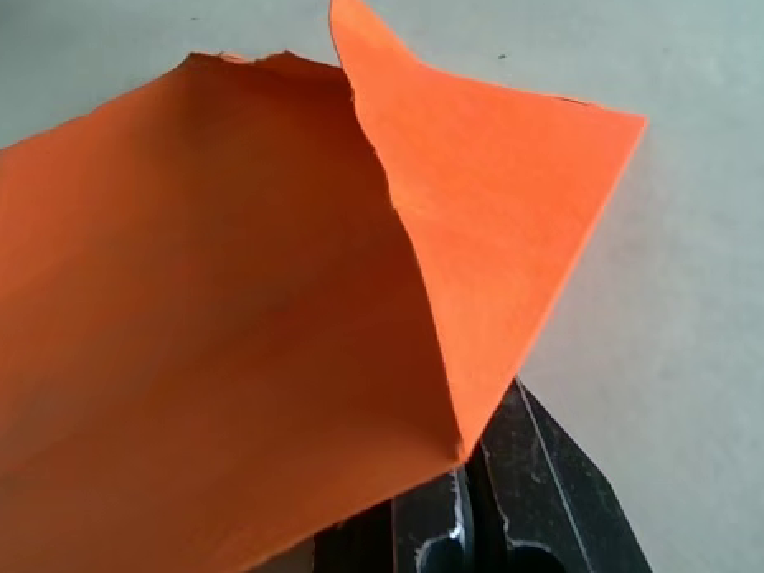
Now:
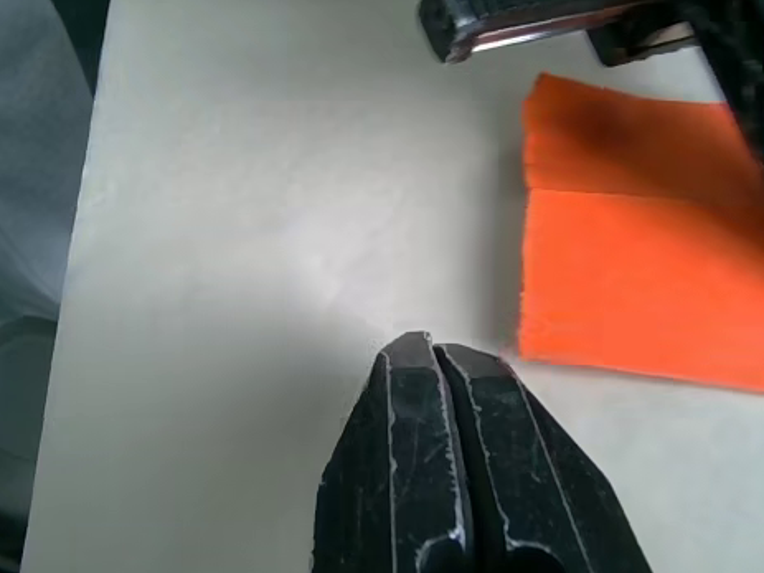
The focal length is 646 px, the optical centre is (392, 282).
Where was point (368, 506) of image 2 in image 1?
on the gripper
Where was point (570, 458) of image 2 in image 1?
on the gripper
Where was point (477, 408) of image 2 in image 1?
on the gripper
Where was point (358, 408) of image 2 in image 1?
on the gripper
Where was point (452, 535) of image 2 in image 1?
on the gripper
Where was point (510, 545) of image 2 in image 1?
on the gripper
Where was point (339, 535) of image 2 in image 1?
on the gripper
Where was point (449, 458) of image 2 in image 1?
on the gripper
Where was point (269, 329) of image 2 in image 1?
out of view
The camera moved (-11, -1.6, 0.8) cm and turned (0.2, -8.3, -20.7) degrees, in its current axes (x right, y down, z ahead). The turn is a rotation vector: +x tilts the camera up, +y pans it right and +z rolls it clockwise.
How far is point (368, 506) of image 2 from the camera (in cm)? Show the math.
Match in image 1: it moves with the camera, so can't triangulate
Depth by eye ≈ 6.1 cm
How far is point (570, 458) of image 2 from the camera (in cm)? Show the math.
Match in image 1: it moves with the camera, so can't triangulate
Depth by eye ≈ 6.7 cm
